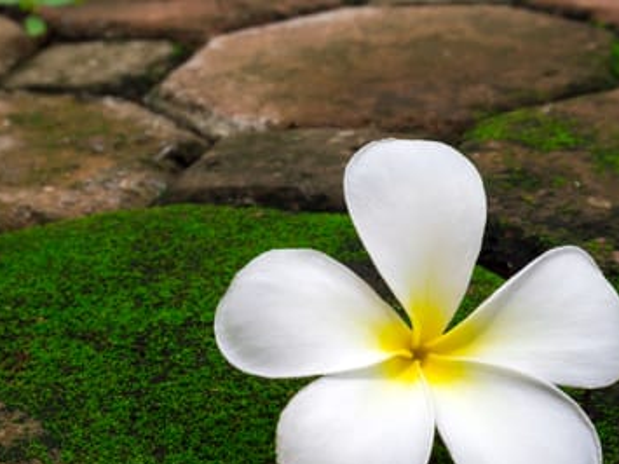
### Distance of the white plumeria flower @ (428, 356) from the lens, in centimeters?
approx. 30.2 cm

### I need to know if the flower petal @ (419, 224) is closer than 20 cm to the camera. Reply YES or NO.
NO

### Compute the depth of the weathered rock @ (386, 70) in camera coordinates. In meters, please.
approx. 0.527 m

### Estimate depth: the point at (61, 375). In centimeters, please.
approx. 34.0 cm

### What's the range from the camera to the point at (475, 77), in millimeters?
approx. 513 mm

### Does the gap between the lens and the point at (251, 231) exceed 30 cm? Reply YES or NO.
YES

